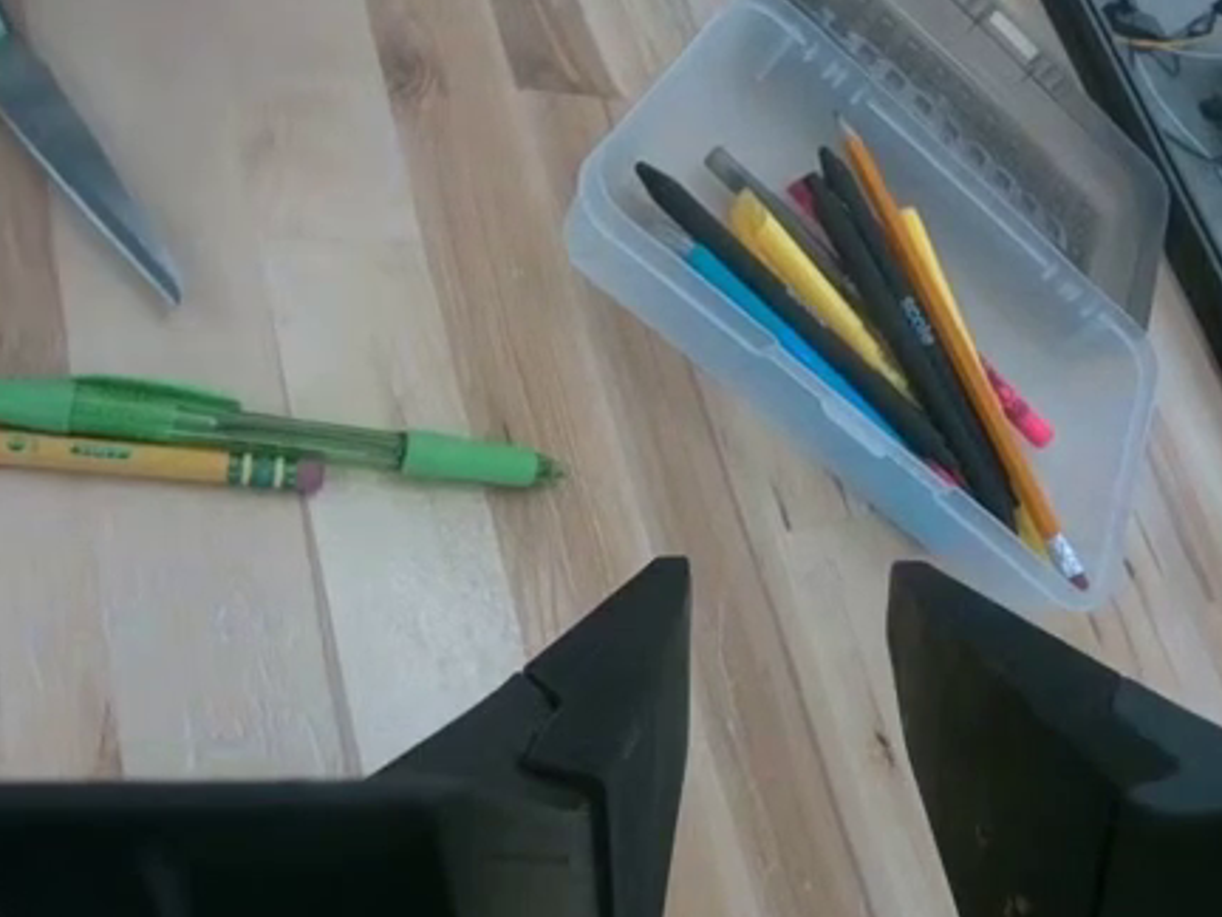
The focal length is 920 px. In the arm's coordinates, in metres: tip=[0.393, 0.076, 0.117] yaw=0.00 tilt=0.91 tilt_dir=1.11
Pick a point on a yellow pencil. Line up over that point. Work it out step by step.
Yellow pencil: pixel (55, 448)
Going straight down, the gripper lands at: (463, 720)
Error right in the image ≈ -0.094 m
Error up in the image ≈ 0.048 m
Image right, in the arm's axes = (cos(yaw), sin(yaw)) = (cos(0.00), sin(0.00)) = (1.000, 0.000)
Image up, in the arm's axes = (-sin(yaw), cos(yaw)) = (0.000, 1.000)
Move = error right × image right + error up × image up = -0.094 × (1.000, 0.000) + 0.048 × (0.000, 1.000) = (-0.094, 0.048) m
New position = tip + move = (0.393, 0.076) + (-0.094, 0.048) = (0.299, 0.124) m
Length of the move = √((-0.094)² + 0.048²) = 0.106 m
Lined up to begin with (within 0.02 m)? 0.106 ≥ 0.02, so no
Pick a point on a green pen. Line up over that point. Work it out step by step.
Green pen: pixel (224, 425)
Going straight down, the gripper lands at: (463, 720)
Error right in the image ≈ -0.064 m
Error up in the image ≈ 0.060 m
Image right, in the arm's axes = (cos(yaw), sin(yaw)) = (cos(0.00), sin(0.00)) = (1.000, 0.000)
Image up, in the arm's axes = (-sin(yaw), cos(yaw)) = (0.000, 1.000)
Move = error right × image right + error up × image up = -0.064 × (1.000, 0.000) + 0.060 × (0.000, 1.000) = (-0.064, 0.060) m
New position = tip + move = (0.393, 0.076) + (-0.064, 0.060) = (0.329, 0.136) m
Length of the move = √((-0.064)² + 0.060²) = 0.088 m
Lined up to begin with (within 0.02 m)? 0.088 ≥ 0.02, so no
